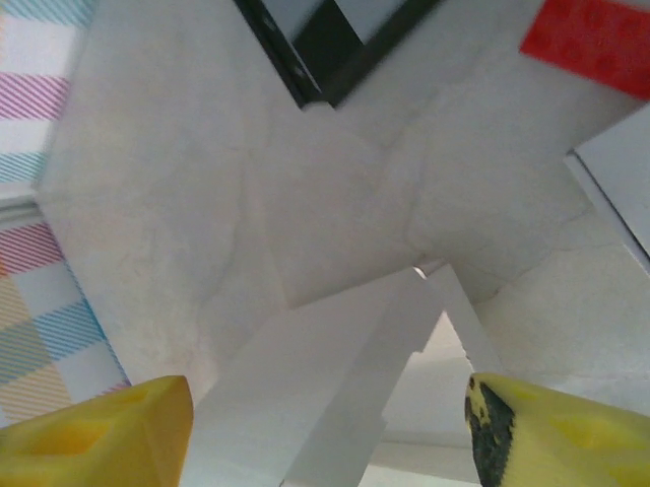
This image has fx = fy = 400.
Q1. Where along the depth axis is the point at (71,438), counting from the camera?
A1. Approximately 0.072 m.

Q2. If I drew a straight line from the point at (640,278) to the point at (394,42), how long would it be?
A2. That's roughly 0.195 m.

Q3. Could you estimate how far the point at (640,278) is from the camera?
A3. It's about 0.214 m away.

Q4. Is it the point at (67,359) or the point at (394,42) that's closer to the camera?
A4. Pretty sure it's the point at (394,42).

